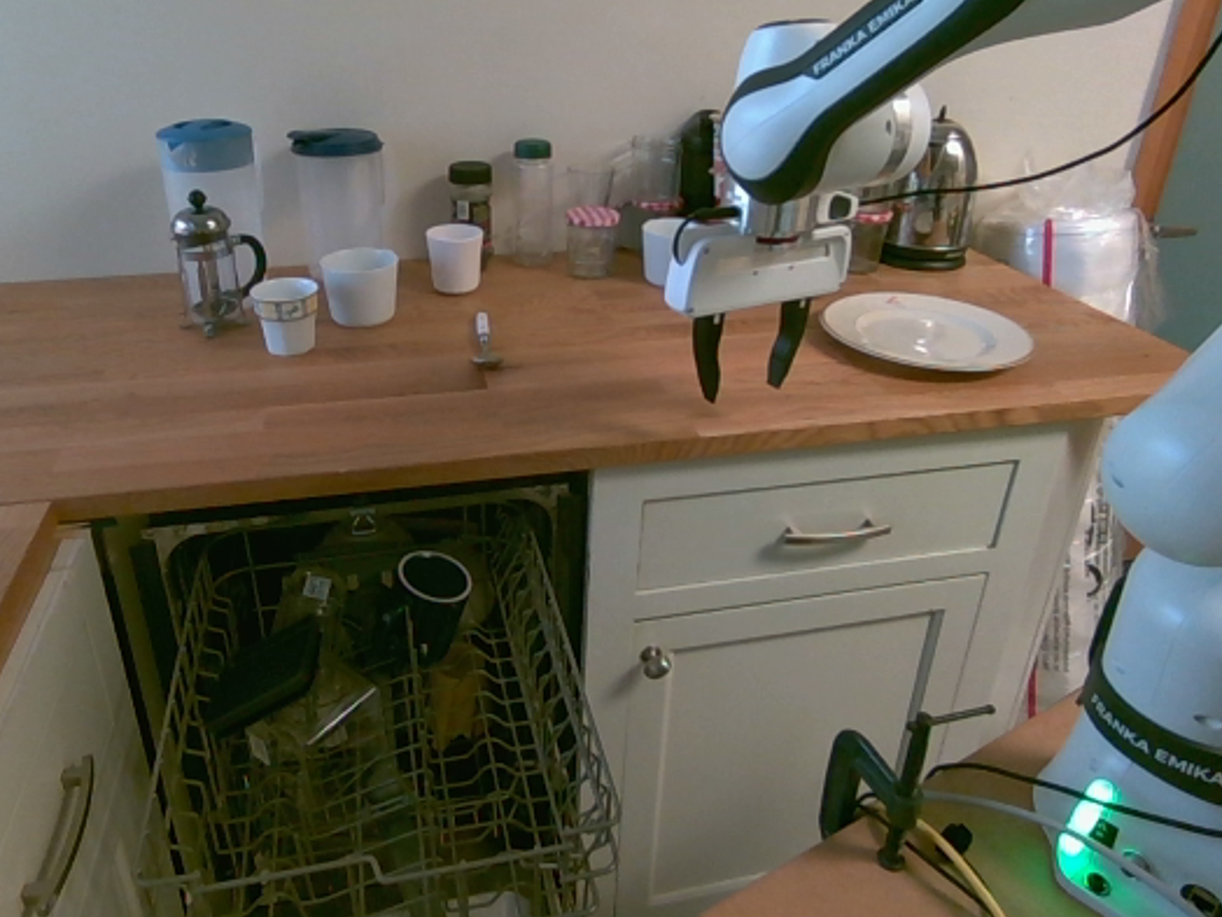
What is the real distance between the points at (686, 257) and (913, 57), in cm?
27.2
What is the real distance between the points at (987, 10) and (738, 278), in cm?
33.2
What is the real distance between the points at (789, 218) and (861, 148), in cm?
12.9
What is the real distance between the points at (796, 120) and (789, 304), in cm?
28.3
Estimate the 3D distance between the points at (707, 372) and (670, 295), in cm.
9.6
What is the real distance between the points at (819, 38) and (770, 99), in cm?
12.9
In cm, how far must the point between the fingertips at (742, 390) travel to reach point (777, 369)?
4.4
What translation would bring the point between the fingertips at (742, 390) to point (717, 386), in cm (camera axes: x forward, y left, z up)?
-3.5, 3.4, 0.5
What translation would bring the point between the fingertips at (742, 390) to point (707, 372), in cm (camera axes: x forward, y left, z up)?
-3.9, 4.4, 1.9
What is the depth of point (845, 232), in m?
0.889
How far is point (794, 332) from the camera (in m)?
0.929
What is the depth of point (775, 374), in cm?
95.6
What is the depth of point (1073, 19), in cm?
57.7
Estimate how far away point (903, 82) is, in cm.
61.9
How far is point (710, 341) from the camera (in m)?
0.884
